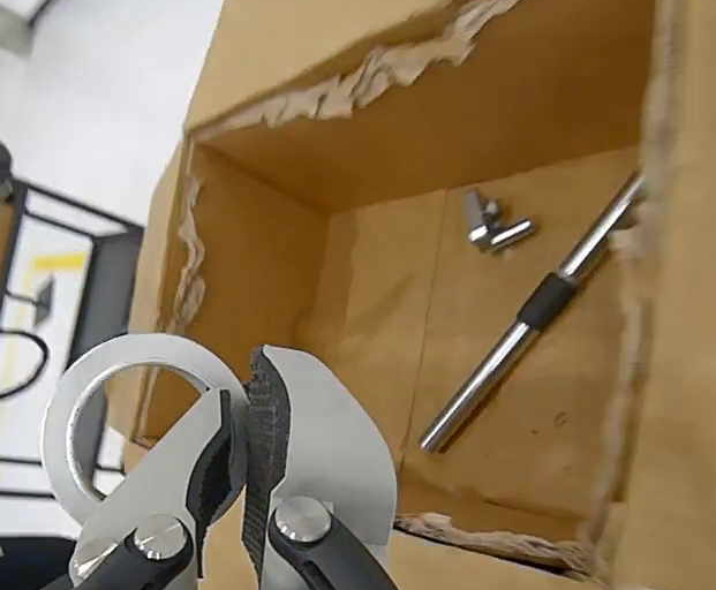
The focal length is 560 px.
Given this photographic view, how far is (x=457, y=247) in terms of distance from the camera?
420 mm

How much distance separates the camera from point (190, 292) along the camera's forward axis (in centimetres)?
39.5

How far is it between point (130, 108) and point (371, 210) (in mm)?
2365

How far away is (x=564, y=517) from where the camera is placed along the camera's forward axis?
1.052 ft

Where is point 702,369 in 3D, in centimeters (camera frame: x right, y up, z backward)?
(9.9, -2.2, -17.4)

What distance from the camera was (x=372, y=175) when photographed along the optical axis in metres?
0.430

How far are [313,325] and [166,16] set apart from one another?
96.16 inches

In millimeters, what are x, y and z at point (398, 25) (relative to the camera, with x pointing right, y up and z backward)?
(16, 128, -289)

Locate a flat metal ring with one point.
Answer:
(90, 438)

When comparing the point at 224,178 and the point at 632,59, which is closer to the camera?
the point at 632,59

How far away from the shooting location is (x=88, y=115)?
9.304 feet

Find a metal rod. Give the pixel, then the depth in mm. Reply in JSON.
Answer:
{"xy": [529, 316], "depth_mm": 357}

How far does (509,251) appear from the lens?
15.49 inches

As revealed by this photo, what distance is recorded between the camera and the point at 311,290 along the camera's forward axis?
0.492 metres

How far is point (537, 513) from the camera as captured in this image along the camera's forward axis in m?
0.329

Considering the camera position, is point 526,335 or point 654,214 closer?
point 654,214

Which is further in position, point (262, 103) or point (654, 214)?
point (262, 103)

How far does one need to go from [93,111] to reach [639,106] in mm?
3012

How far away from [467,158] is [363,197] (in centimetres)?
10.8

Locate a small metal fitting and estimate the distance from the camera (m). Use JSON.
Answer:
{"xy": [499, 231], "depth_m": 0.389}
